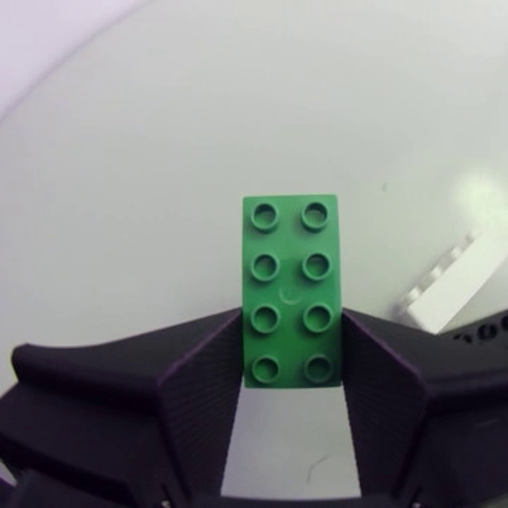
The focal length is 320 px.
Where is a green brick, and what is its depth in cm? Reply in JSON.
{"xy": [291, 223], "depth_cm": 9.9}
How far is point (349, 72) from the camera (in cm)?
23.3
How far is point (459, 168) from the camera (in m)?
0.19
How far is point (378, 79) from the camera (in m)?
0.23
